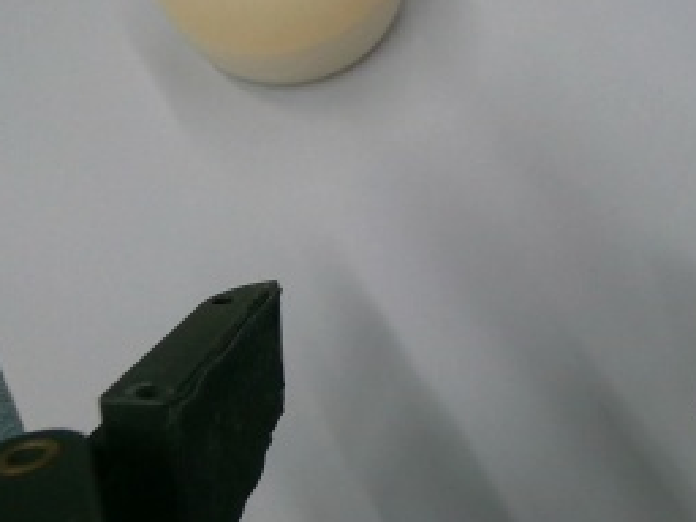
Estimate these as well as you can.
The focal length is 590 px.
<question>I'd like to know which is nearer the camera: the round cream soap located at <273, 4> or the surface at <186, 159>.</question>
<answer>the round cream soap located at <273, 4></answer>
<question>How far from the camera would you say the surface at <640, 47> is?</question>
<answer>14.1cm</answer>
<question>Estimate depth: the surface at <488, 202>.</question>
<answer>13.5cm</answer>
<question>I'm trying to tell which is farther from the camera, the surface at <134, 482> or the surface at <509, 256>.</question>
<answer>the surface at <509, 256></answer>
